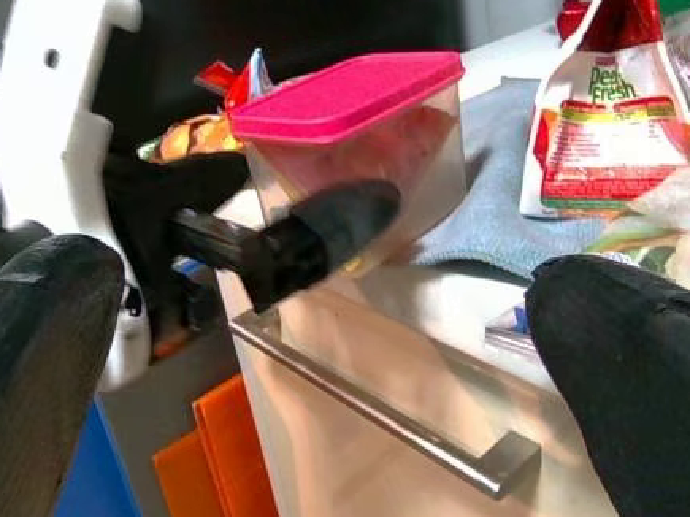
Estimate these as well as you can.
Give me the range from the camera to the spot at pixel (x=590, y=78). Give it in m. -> Approximately 0.244 m.
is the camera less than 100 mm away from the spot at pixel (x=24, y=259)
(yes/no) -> Yes
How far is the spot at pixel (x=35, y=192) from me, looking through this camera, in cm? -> Looks like 16.2 cm.
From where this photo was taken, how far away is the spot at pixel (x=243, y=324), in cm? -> Approximately 41.1 cm.
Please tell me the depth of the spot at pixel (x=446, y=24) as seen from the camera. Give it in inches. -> About 31.5 in.
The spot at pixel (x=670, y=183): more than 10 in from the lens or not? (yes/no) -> No
